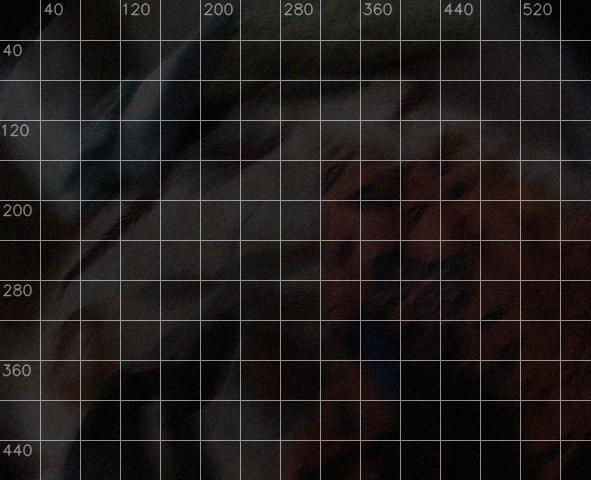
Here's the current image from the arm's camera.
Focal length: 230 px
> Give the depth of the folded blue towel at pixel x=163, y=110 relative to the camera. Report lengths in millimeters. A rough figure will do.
222
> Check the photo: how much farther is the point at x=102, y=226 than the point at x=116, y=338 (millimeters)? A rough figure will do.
97
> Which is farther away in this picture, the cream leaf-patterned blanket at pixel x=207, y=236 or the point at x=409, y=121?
point at x=409, y=121
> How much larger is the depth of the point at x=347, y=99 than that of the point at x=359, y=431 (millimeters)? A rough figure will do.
218
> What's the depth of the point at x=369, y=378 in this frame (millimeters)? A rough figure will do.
90
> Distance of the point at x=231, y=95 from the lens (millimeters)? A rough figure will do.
294
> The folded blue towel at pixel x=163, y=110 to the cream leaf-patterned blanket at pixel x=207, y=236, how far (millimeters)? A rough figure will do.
213
